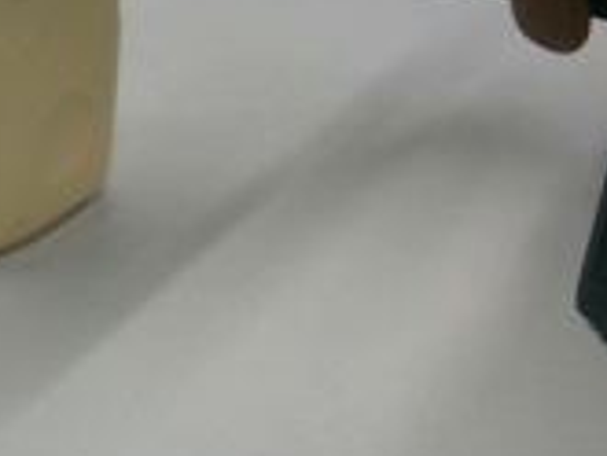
Query: Depth of the point at [285, 185] from the viewer?
Result: Maybe 35.2 centimetres.
Query: Can you tell how far the point at [505, 358] is from the camera?
Result: Maybe 28.7 centimetres.
Query: Not the pixel distance, the real one: how far is the point at [358, 321] from the point at [366, 167]?
Result: Close to 11.0 centimetres.
Query: In this picture, how far from the camera is the point at [366, 167]?
Result: The depth is 37.9 centimetres.
Query: Let me know whether the point at [112, 82] is farther from the camera than 20 centimetres. Return a boolean.
Result: True
